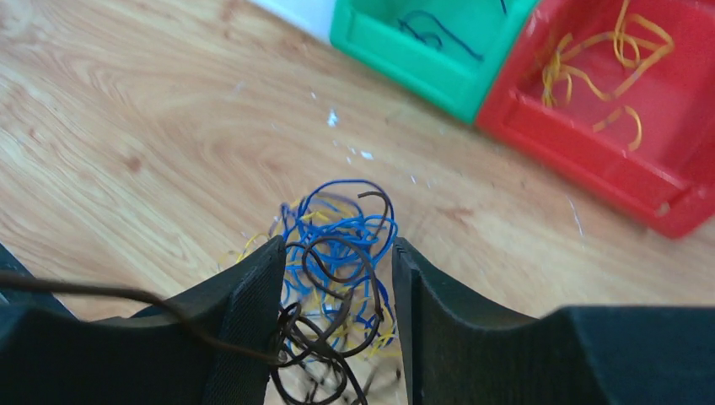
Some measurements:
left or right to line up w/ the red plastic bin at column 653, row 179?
right
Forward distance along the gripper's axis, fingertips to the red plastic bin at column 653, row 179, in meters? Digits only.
0.04
